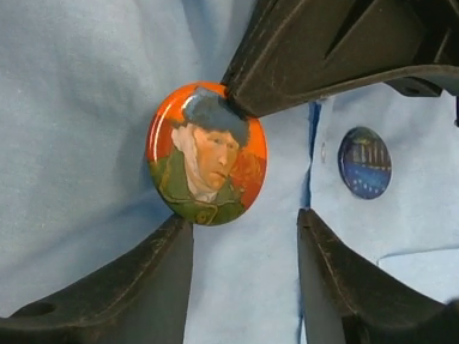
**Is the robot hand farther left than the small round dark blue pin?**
yes

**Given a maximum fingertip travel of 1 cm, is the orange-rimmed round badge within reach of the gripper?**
no

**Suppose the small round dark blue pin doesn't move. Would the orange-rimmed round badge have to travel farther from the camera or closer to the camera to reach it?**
farther

